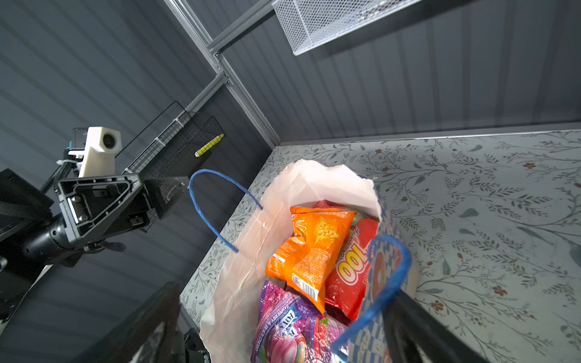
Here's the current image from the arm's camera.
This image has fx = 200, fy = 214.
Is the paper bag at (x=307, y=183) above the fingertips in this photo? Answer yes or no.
Yes.
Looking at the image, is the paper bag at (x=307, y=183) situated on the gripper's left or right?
The answer is right.
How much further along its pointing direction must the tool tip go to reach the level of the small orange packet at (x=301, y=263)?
The small orange packet at (x=301, y=263) is 139 millimeters ahead.
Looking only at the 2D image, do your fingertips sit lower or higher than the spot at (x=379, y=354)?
The fingertips are higher in the 2D image.
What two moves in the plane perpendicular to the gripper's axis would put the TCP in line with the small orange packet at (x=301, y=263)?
To center the small orange packet at (x=301, y=263) on the tool axis, the gripper moves 32 millimeters to the right and 140 millimeters down.
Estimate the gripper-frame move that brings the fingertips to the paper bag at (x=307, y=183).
The TCP reaches the paper bag at (x=307, y=183) after a tool-frame translation of 51 millimeters to the right, 78 millimeters down and 244 millimeters forward.
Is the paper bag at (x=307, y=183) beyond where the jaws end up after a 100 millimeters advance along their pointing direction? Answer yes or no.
yes
